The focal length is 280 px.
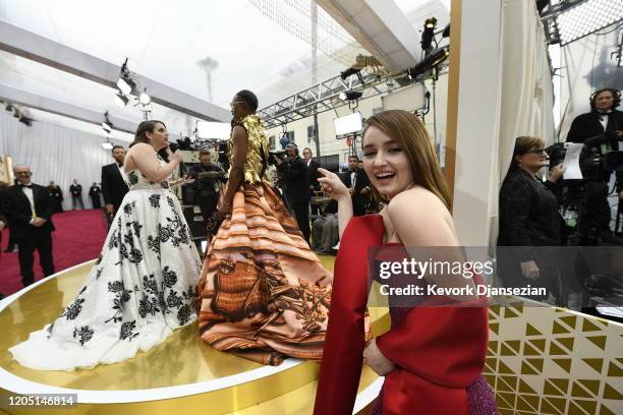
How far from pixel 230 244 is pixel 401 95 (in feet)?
10.1

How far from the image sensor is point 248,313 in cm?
191

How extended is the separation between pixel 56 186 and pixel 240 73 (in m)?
14.1

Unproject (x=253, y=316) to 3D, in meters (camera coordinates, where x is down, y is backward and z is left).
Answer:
(0.76, -1.91, 0.40)

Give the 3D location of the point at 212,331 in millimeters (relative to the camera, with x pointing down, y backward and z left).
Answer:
(848, -1891, 680)

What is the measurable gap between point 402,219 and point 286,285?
145 cm

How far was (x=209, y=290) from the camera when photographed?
1.94 meters

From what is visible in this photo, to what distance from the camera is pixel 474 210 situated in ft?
5.47

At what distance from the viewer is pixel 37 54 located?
6.04m

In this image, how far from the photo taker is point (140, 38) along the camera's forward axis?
5672mm

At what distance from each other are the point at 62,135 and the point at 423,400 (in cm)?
2229

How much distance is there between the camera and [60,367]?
5.32 ft

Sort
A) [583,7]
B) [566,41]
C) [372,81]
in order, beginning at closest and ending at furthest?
1. [583,7]
2. [566,41]
3. [372,81]

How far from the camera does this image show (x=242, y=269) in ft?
6.39

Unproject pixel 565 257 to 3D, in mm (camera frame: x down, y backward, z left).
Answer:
(400, -2189, -2015)

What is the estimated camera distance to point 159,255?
7.02ft

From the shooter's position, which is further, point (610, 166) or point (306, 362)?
point (610, 166)

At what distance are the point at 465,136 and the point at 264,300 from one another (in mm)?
1703

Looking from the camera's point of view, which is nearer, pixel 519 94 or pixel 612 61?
pixel 519 94

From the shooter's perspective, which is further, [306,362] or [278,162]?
[278,162]

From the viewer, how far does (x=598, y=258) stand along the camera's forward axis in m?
2.21

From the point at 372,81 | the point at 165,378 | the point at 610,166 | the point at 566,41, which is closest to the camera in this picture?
the point at 165,378

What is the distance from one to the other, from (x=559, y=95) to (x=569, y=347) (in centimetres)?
646
